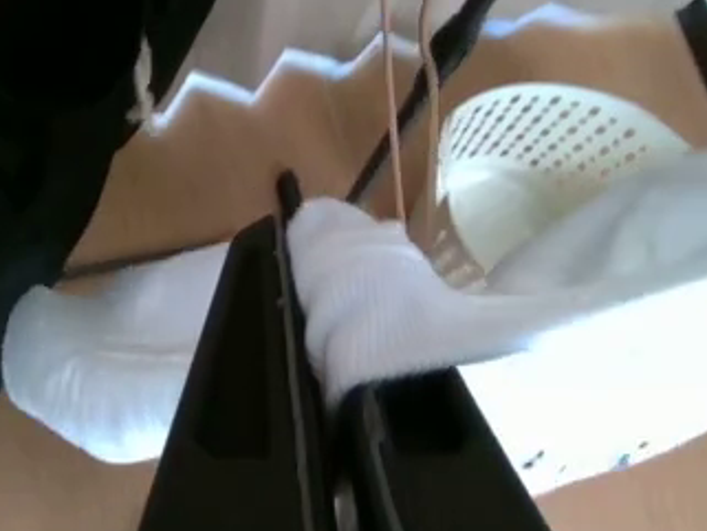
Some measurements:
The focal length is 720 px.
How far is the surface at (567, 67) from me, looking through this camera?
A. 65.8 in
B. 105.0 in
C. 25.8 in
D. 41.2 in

A. 65.8 in

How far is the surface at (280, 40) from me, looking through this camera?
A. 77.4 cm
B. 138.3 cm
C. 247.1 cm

B. 138.3 cm

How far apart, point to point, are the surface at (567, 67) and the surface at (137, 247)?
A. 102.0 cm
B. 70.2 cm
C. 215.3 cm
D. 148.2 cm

A. 102.0 cm

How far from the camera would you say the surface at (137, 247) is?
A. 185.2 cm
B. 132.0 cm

B. 132.0 cm

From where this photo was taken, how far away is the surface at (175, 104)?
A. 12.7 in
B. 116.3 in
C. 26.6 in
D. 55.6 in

D. 55.6 in

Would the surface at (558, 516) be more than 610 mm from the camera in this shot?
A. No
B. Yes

B. Yes

